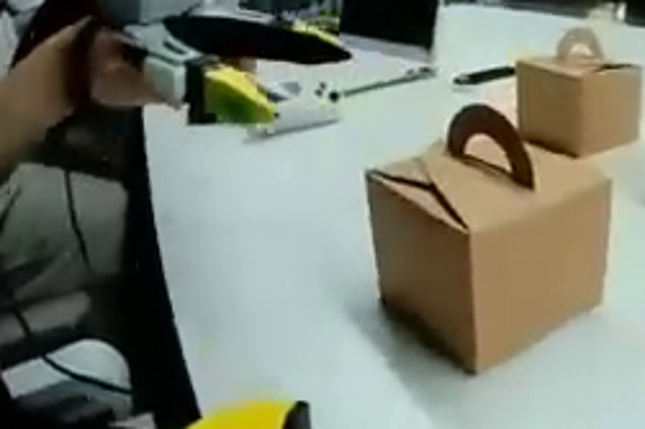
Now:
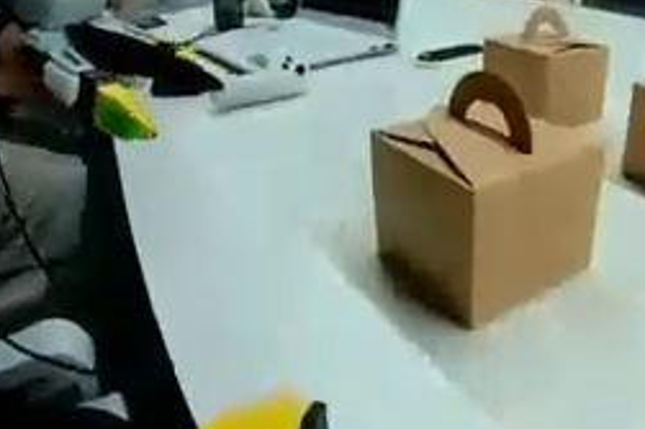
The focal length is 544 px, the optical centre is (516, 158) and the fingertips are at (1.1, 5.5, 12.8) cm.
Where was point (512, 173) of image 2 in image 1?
[513, 212]
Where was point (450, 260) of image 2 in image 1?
[451, 305]
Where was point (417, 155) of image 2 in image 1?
[412, 196]
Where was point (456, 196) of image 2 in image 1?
[451, 239]
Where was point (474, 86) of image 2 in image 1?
[471, 120]
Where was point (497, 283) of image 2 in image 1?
[501, 326]
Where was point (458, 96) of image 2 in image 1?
[456, 131]
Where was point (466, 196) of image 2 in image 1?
[461, 239]
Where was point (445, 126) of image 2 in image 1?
[443, 164]
